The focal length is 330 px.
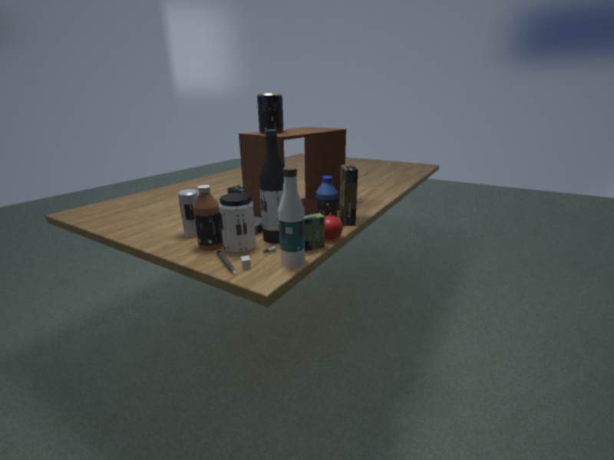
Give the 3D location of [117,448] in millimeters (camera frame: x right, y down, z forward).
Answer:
(-669, 772, 1155)

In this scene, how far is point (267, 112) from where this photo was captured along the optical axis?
932 mm

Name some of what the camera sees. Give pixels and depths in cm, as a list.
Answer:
- can [270, 112]: 93.2 cm
- bottle [291, 222]: 73.7 cm
- box [348, 195]: 99.4 cm

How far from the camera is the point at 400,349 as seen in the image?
1598 millimetres

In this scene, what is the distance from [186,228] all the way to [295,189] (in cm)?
39.5

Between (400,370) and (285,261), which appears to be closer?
(285,261)

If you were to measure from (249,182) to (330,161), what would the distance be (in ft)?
1.054

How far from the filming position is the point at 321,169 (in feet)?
3.971

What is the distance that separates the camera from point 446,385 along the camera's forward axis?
1394 millimetres

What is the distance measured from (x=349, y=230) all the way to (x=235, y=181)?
83.7 cm

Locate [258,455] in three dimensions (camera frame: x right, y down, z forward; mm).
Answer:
(-168, 777, 1127)

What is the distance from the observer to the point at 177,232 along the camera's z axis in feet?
3.266

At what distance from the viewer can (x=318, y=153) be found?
1201mm

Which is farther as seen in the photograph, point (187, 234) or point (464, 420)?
point (464, 420)

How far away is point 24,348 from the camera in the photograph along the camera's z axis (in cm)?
163.1

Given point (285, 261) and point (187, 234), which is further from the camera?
point (187, 234)

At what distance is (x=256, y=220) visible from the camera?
98.7 centimetres

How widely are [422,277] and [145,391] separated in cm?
174.0
